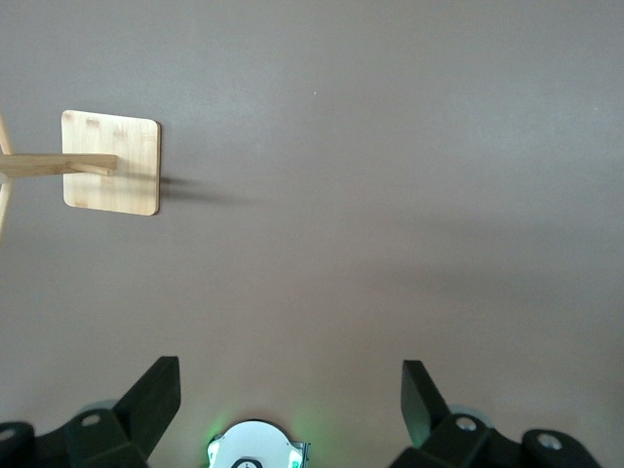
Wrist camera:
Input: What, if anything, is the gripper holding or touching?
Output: Nothing
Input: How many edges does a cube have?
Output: Twelve edges
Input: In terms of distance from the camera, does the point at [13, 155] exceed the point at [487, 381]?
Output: Nope
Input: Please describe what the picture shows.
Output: The picture shows a plain grey surface with a wooden stand that has a square base and pegs at the left, and the black fingers of a gripper at the bottom.
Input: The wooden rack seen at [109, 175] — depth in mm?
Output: Close to 533 millimetres.
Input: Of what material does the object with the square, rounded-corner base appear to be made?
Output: It appears to be made of light-coloured wood.
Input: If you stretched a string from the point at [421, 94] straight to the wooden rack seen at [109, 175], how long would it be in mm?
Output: Around 490 millimetres.
